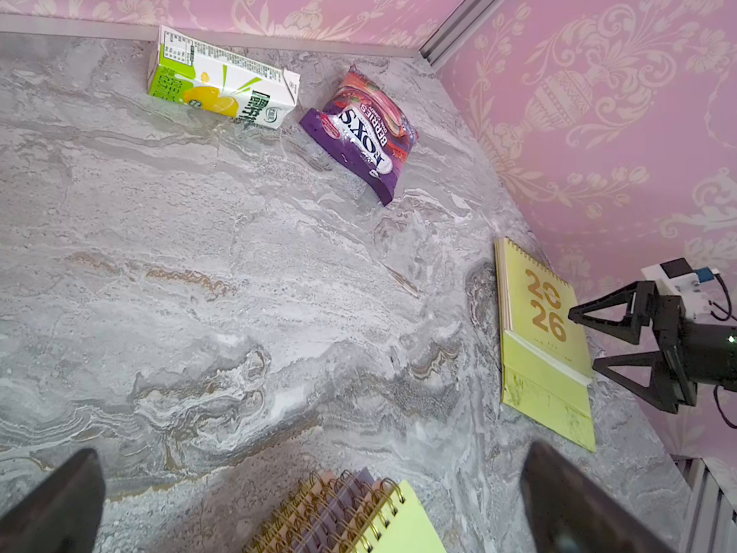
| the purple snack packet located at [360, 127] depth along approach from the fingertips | 0.409 metres |
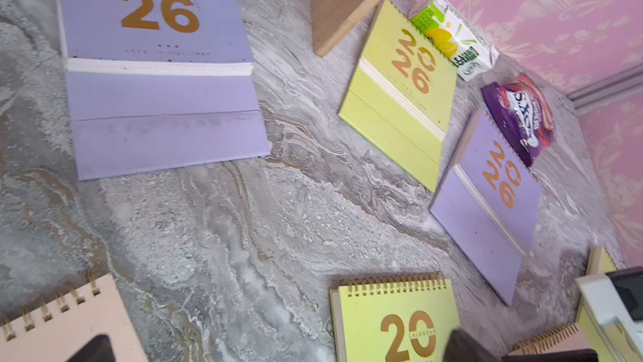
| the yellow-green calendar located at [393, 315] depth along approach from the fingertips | 0.147 metres |
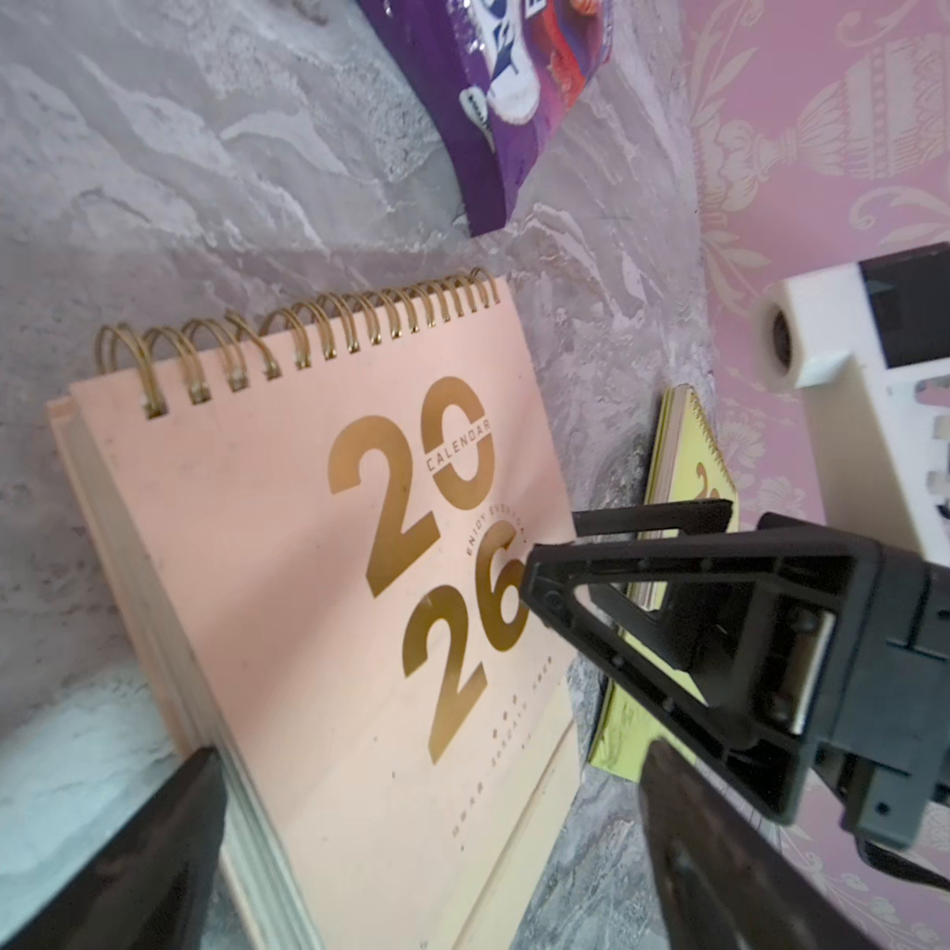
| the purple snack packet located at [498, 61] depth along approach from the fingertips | 0.144 metres |
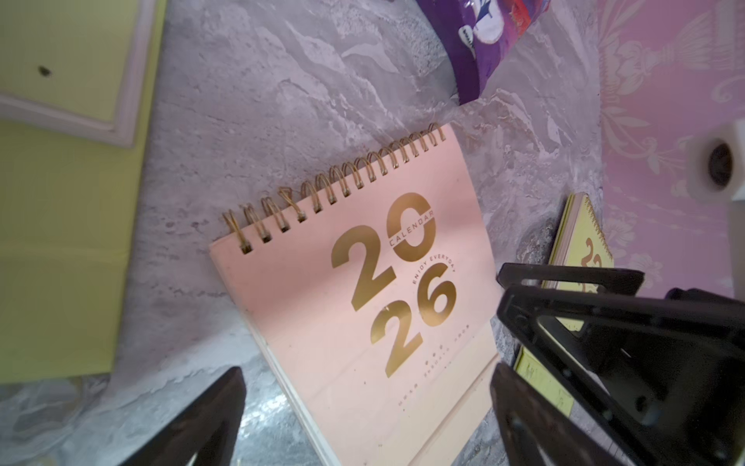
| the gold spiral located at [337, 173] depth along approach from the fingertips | 0.067 metres |
